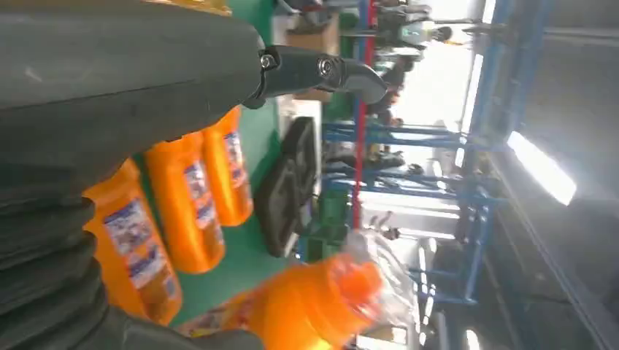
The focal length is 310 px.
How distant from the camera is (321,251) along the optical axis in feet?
8.546

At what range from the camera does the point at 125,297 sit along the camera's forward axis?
12.09 inches

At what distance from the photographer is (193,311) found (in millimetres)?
532
